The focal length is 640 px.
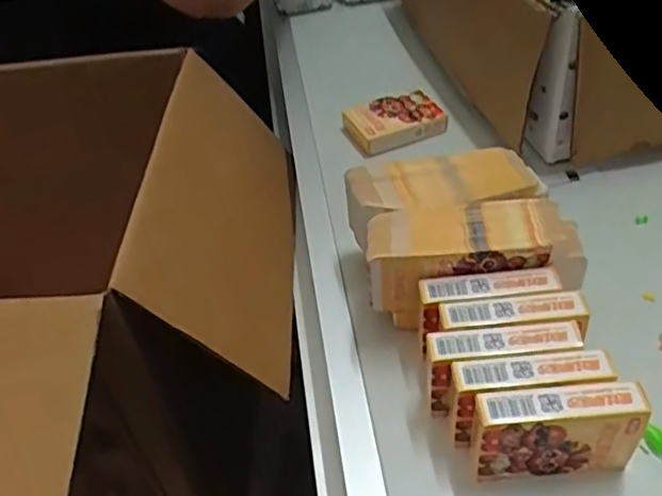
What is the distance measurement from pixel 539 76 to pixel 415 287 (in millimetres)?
258

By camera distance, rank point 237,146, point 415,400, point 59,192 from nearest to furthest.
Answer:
point 415,400 → point 237,146 → point 59,192

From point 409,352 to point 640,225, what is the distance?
0.780 ft

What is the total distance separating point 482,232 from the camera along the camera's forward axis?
0.432 m

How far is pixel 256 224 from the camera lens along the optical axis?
0.585 metres

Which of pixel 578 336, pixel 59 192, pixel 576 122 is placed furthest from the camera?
pixel 59 192

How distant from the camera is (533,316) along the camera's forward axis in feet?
1.304

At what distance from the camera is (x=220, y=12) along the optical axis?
75.8cm

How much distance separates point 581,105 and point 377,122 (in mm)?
204

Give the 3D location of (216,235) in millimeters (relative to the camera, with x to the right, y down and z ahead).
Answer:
(-94, -10, 528)

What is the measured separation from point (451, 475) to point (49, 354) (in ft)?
0.833

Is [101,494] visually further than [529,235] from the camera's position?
Yes

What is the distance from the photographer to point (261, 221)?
0.596 meters

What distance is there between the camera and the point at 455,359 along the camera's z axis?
0.380 metres

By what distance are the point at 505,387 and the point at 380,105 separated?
0.409 meters

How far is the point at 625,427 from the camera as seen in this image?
35.1cm

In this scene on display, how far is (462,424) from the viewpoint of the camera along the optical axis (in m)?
0.386

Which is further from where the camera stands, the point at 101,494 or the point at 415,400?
the point at 101,494

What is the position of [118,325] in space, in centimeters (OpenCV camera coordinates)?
(-14.7, 5.4, 44.2)

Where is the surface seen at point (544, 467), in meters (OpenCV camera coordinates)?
(0.127, 0.131, 0.380)

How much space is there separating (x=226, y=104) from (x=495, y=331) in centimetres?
42.0

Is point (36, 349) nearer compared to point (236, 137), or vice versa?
point (36, 349)

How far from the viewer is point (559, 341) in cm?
38.3
